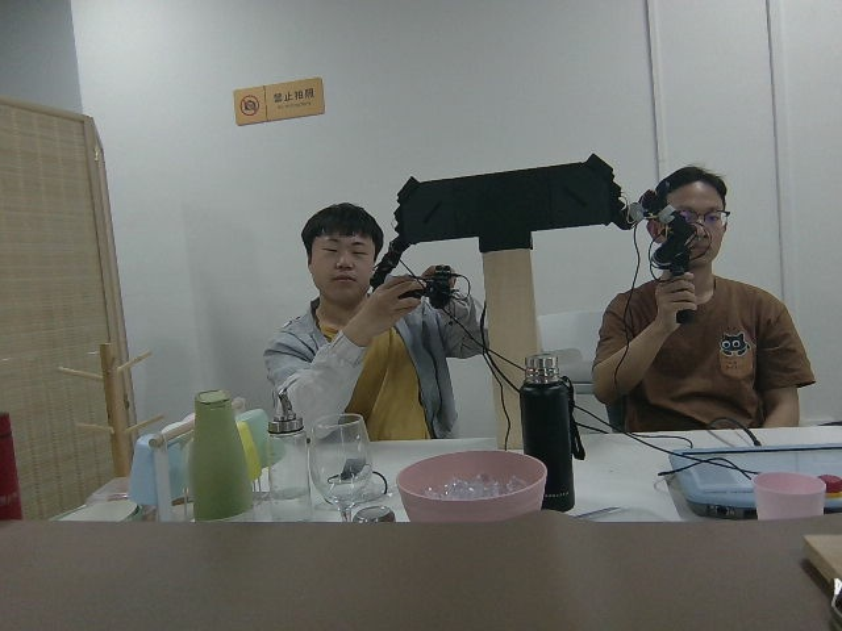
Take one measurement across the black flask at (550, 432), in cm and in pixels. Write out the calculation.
Actual size ≈ 6.7 cm
Opposite edges: (523, 434), (570, 431)
Apparent size = √((570 - 523)² + (434 - 431)²) = 47 px
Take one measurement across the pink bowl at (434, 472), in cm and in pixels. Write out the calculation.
Actual size ≈ 19.0 cm
Opposite edges: (399, 486), (544, 486)
Apparent size = 544 - 399 = 145 px
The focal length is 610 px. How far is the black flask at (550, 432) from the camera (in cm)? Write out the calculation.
Depth = focal length · actual size / apparent size = 610 · 6.7 / 47 = 87.0 cm
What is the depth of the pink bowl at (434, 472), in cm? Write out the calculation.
Depth = focal length · actual size / apparent size = 610 · 19.0 / 145 = 79.9 cm
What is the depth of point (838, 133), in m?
2.228
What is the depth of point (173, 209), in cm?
272.6
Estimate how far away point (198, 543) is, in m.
0.632
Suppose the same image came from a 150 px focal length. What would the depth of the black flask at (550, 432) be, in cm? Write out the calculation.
Depth = focal length · actual size / apparent size = 150 · 6.7 / 47 = 21.4 cm
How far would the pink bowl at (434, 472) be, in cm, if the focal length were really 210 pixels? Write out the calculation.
Depth = focal length · actual size / apparent size = 210 · 19.0 / 145 = 27.5 cm
